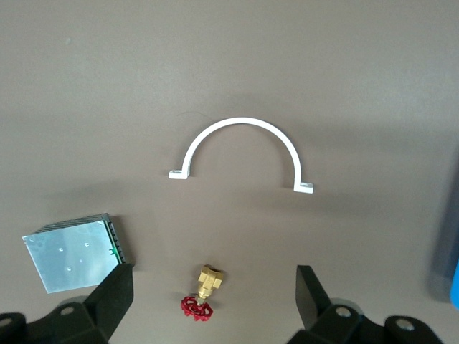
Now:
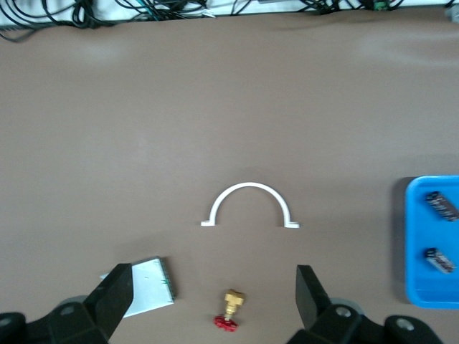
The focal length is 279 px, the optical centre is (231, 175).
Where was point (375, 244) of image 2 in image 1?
[418, 223]
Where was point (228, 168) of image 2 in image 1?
[215, 92]
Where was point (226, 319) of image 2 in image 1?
[198, 303]
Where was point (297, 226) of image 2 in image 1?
[311, 190]
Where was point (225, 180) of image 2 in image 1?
[209, 110]
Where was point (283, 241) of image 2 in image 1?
[287, 209]
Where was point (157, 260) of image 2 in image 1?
[103, 222]
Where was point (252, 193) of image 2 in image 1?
[249, 134]
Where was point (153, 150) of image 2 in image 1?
[96, 52]
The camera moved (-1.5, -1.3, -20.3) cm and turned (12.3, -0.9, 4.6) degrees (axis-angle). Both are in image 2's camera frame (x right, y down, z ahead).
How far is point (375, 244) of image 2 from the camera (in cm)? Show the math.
Match in image 1: (418, 223)
Lens distortion: small
With the camera's turn undone = (418, 223) rotated by (-12.3, 0.9, -4.6) degrees = (441, 272)
Shift in x = 441 - 375 = 66 px
Pixels from centre = 441 - 231 = 210 px
Depth = (focal length * move right - pixels from centre * move ahead) / shift = (279 * (-1.5) - 210 * (-20.3)) / 66 = (-418.5 - (-4263)) / 66 = 3844.5 / 66 = 58.2 cm
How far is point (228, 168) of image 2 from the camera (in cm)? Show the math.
Match in image 1: (215, 92)
Lens distortion: small
With the camera's turn undone = (215, 92) rotated by (-12.3, 0.9, -4.6) degrees = (216, 155)
Shift in y = 155 - 168 = -13 px
Pixels from centre = 155 - 175 = -20 px
Depth = (focal length * move down - pixels from centre * move ahead) / shift = (279 * (-1.3) - (-20) * (-20.3)) / (-13) = (-362.7 - 406) / (-13) = -768.7 / (-13) = 59.1 cm
